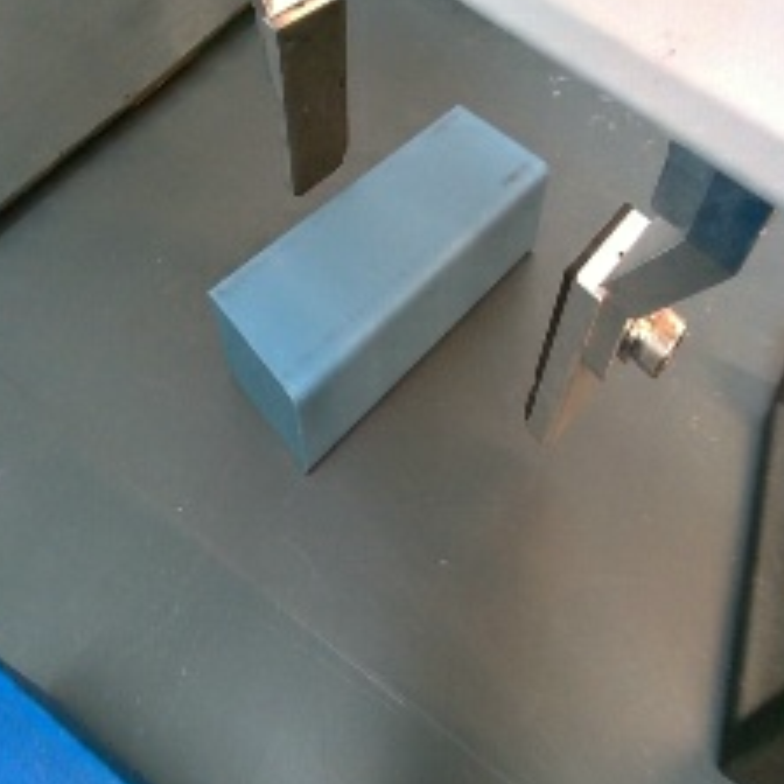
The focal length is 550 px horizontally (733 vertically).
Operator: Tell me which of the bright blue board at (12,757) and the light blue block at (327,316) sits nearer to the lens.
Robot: Checking the bright blue board at (12,757) against the light blue block at (327,316), the one with less depth is the bright blue board.
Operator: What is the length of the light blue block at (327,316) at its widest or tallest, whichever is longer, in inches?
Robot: The estimate for the length of the light blue block at (327,316) is 4.0in.
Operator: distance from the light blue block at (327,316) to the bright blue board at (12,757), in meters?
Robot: Measured point to point, the light blue block at (327,316) and the bright blue board at (12,757) are 0.092m apart.
